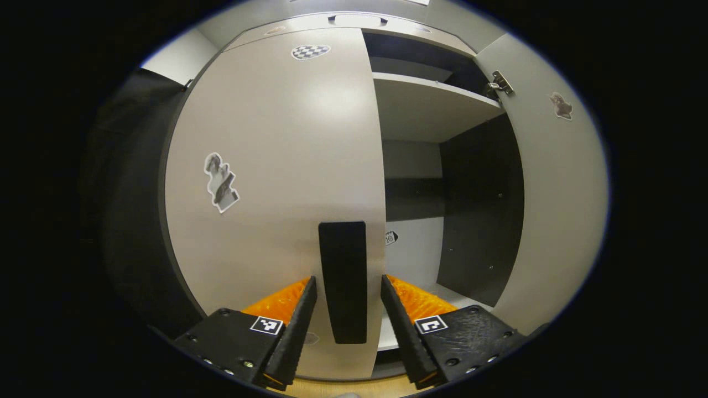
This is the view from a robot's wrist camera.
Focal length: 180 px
Work out whether the pale shelf located at 432,104 or the dark vertical handle located at 342,282 is the more distant one.
(A) the pale shelf
(B) the dark vertical handle
(A) the pale shelf
Give me the range from the camera to pixel 423,254.
(A) 43 centimetres
(B) 84 centimetres
(A) 43 centimetres
camera to pixel 480,179 distance pls
(A) 126 centimetres
(B) 59 centimetres
(C) 28 centimetres
(D) 13 centimetres
(C) 28 centimetres
